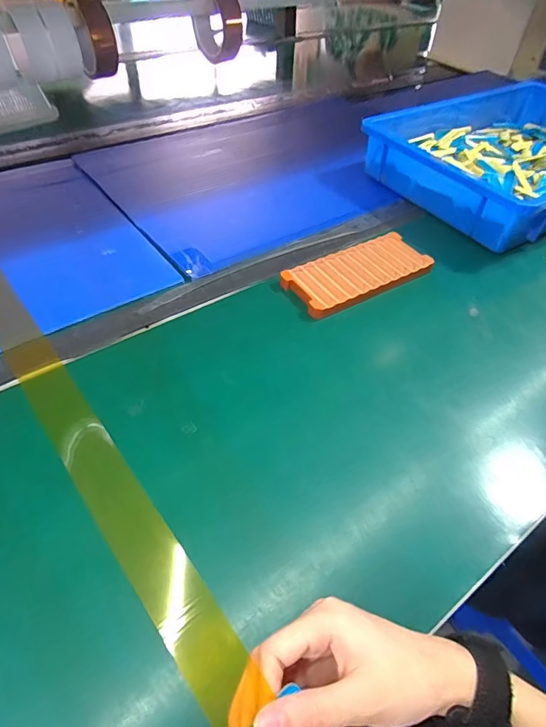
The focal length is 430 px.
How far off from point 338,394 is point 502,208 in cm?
32.1

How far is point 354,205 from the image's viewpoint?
2.044 feet

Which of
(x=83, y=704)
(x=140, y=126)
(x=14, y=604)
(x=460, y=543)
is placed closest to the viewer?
(x=83, y=704)

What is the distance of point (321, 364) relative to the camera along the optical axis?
0.416 metres

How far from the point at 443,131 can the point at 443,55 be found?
644mm

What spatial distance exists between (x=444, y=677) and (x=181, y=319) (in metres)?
0.361

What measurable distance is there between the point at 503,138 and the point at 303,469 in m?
0.745

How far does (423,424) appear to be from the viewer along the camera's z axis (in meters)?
0.374

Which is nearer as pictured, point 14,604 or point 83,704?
point 83,704

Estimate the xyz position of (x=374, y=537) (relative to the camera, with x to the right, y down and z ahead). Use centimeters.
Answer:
(7.3, 12.5, 30.8)

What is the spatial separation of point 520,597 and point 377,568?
0.538 metres

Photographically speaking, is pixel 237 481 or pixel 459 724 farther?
pixel 237 481

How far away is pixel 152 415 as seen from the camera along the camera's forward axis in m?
0.369

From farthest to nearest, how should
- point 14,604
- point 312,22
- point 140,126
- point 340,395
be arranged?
1. point 312,22
2. point 140,126
3. point 340,395
4. point 14,604

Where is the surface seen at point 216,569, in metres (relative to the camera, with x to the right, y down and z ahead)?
(-0.038, 0.139, 0.290)

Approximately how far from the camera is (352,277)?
0.486 meters

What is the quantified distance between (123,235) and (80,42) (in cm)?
25.3

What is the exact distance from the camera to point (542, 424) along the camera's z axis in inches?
14.83

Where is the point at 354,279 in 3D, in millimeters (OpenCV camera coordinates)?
(93, -96, 484)

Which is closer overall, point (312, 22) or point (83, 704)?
point (83, 704)

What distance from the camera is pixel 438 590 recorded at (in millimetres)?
282

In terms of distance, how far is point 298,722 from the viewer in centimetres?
19.3

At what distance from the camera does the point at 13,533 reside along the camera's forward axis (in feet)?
1.002
